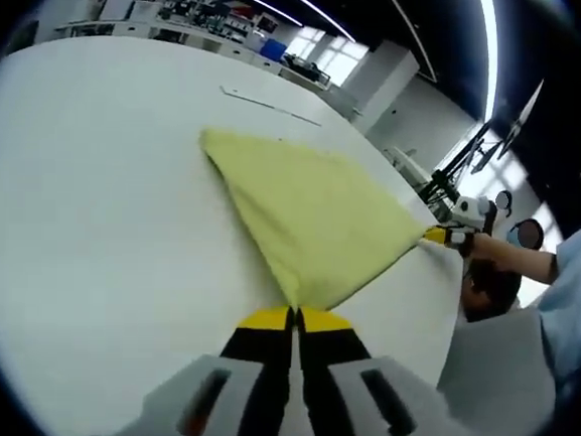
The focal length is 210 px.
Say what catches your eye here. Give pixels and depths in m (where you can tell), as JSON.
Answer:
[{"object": "pale yellow garment", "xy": [312, 218], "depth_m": 0.204}, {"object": "white table", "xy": [92, 203]}]

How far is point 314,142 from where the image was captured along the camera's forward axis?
40.9 centimetres

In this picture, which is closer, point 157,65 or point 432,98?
point 157,65

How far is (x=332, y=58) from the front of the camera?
174.33 inches

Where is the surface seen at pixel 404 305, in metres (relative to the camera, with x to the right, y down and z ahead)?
(0.139, 0.107, 0.216)

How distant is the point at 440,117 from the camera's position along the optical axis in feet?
11.004

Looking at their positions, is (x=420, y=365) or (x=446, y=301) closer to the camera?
(x=420, y=365)

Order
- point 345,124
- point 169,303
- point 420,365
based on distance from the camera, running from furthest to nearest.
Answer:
1. point 345,124
2. point 420,365
3. point 169,303

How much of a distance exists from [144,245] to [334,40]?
6.566m

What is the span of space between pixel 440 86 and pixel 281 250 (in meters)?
5.406

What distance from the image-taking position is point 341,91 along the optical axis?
2510mm

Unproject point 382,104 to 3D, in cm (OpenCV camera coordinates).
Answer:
(188.8, -235.5, 362.6)

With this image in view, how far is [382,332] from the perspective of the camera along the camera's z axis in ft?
0.557

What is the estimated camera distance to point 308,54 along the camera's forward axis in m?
4.814

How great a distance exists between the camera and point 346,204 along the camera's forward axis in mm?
267

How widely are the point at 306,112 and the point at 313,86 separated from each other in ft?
7.991

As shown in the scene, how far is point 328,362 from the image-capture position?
0.063 meters

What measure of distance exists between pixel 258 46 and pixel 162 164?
8.994ft
